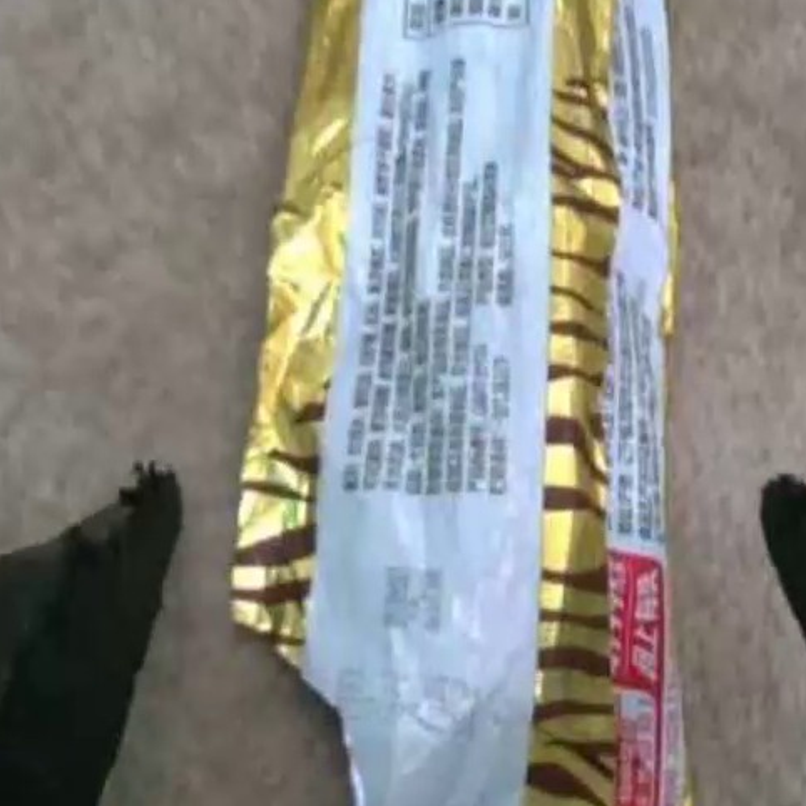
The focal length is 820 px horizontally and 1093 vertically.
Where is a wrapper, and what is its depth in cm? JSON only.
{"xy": [472, 298], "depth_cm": 13.1}
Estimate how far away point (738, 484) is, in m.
0.14
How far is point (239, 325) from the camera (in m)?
0.13
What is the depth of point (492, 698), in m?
0.12
